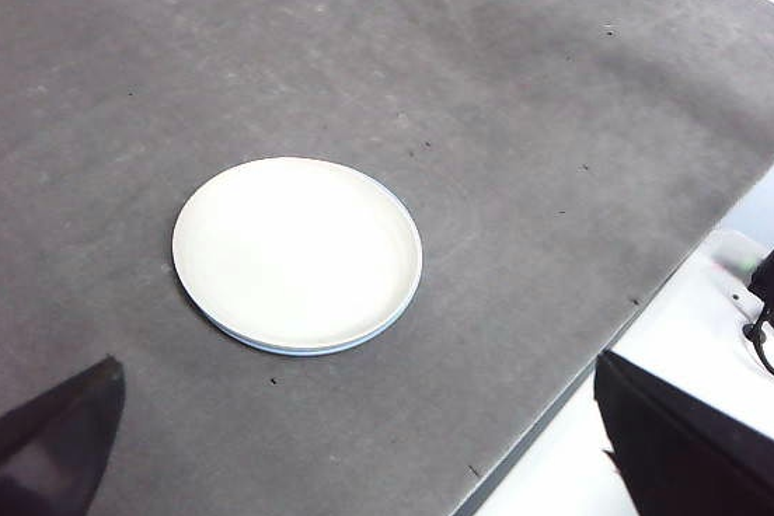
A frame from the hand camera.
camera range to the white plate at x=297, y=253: 552 mm
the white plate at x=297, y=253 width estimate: 208 mm
